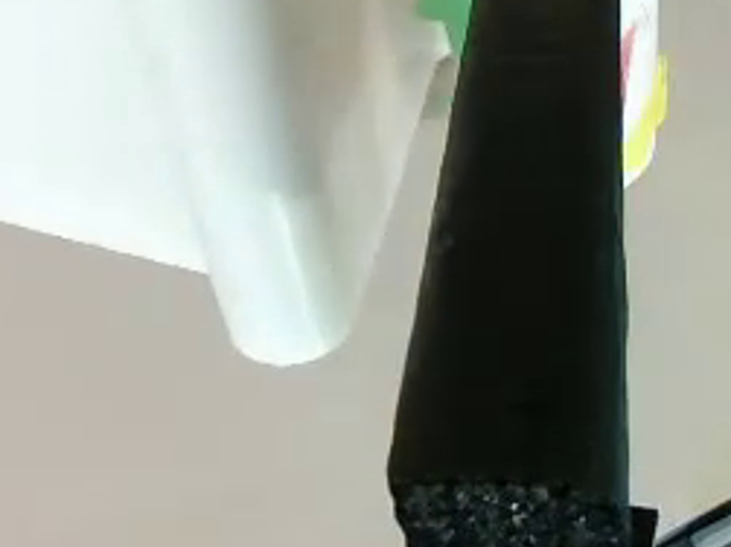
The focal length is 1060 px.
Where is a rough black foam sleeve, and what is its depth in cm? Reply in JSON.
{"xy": [508, 452], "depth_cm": 8.3}
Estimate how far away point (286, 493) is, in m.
0.375
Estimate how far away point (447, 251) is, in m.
0.098
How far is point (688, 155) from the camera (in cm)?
35.8
